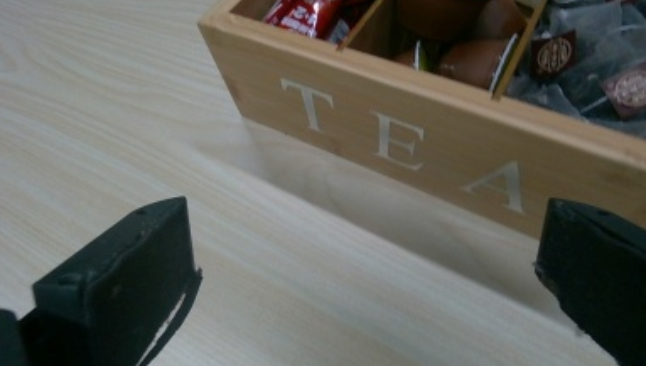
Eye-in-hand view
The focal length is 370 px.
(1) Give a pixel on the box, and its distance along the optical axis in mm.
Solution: (446, 142), 165 mm
